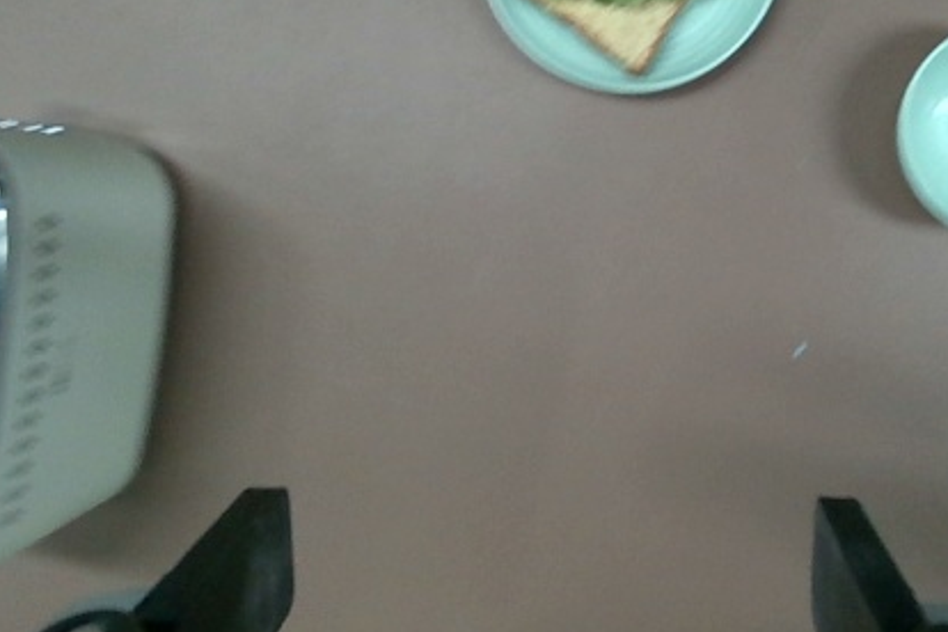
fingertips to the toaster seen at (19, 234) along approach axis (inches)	11.4
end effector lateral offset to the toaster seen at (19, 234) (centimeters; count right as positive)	-29.3
